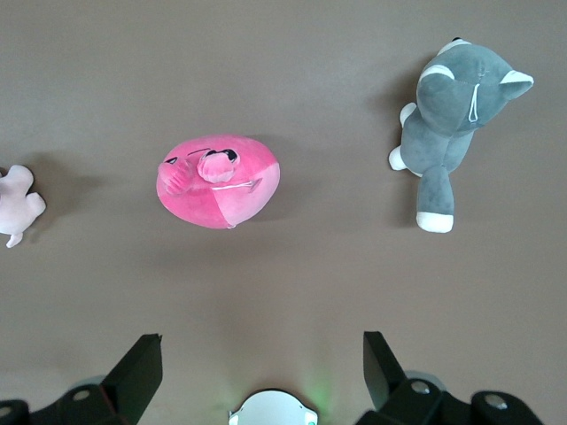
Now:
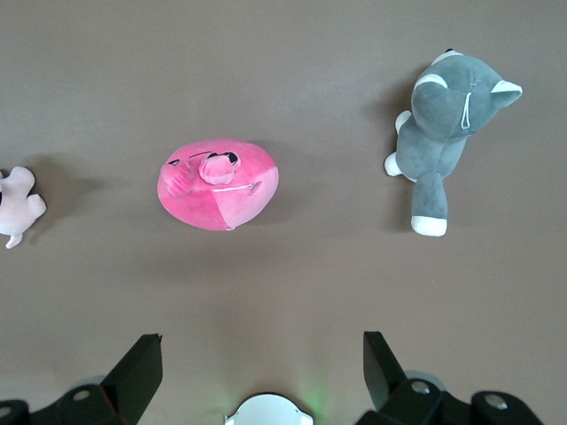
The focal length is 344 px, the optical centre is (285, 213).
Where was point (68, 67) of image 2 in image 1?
[64, 63]
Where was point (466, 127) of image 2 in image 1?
[474, 119]
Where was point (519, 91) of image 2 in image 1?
[530, 82]
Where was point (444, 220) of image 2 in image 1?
[450, 216]
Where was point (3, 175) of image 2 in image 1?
[2, 174]
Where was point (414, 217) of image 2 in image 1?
[419, 213]
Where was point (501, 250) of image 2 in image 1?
[509, 245]
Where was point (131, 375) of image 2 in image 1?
on the gripper
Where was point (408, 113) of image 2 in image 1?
[413, 106]
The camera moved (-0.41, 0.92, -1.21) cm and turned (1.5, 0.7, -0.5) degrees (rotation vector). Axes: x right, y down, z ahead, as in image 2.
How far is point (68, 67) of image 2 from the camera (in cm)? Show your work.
Match in image 1: (64, 63)
Lens distortion: small
Corrected for the turn = (64, 63) rotated by (-1.5, -0.7, 0.5) degrees = (62, 71)
Parallax in x = 62 - 68 = -6 px, too small to triangulate
Depth ≈ 58.9 cm
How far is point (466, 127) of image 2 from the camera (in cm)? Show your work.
Match in image 1: (474, 119)
Lens distortion: small
Corrected for the turn = (474, 119) rotated by (-1.5, -0.7, 0.5) degrees = (468, 131)
Parallax in y = 131 - 127 = 4 px, too small to triangulate
Depth ≈ 46.4 cm
